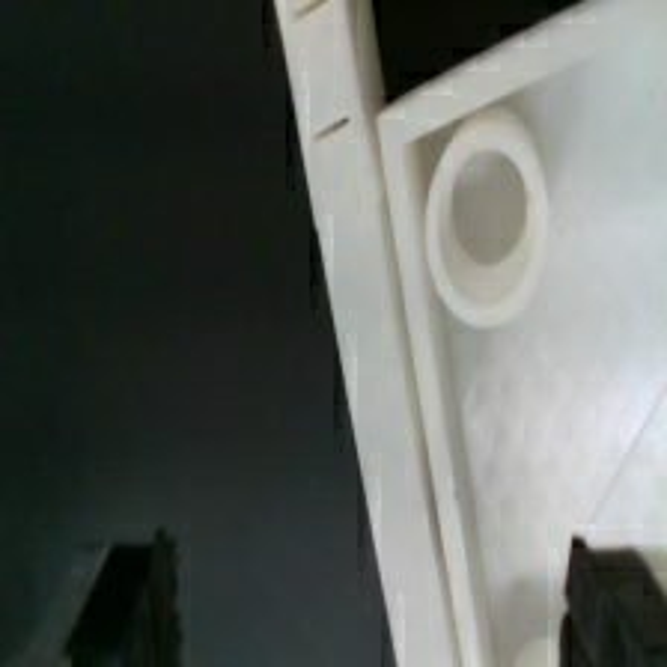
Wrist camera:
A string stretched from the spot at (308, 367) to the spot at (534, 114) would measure 9.9 cm.
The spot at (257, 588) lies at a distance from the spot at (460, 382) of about 11.7 cm.
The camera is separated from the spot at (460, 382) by 16.9 cm.
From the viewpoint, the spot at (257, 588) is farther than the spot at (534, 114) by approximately 8.3 cm.
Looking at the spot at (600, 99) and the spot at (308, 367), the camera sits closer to the spot at (600, 99).
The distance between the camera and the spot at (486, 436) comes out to 17.0 cm.
